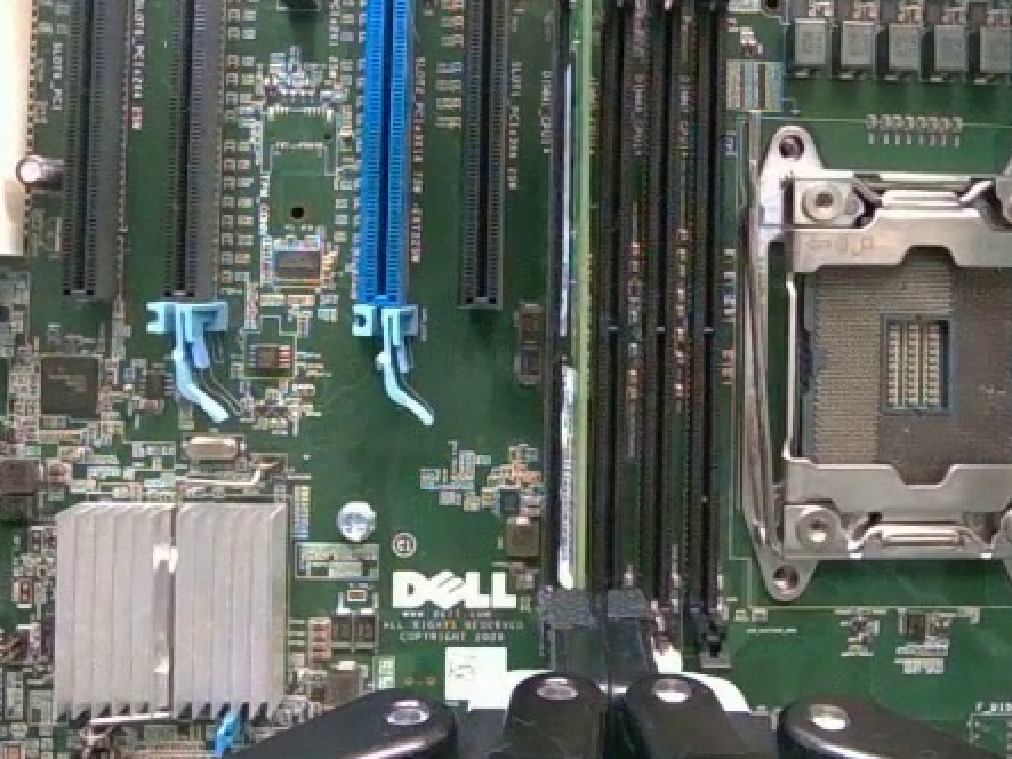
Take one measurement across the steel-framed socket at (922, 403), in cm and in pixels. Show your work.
Physical span ≈ 8.6 cm
Opposite edges: (920, 173), (924, 562)
Apparent span = √((924 − 920)² + (562 − 173)²) = 389 px
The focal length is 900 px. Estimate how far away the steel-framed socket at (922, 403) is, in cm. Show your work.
Depth = focal length × physical span ÷ apparent span = 900 × 8.6 ÷ 389 = 19.9 cm
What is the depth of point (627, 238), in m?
0.196
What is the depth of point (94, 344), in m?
0.193
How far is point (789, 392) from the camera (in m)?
0.197
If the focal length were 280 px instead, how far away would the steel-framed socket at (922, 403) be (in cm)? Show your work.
Depth = focal length × physical span ÷ apparent span = 280 × 8.6 ÷ 389 = 6.2 cm
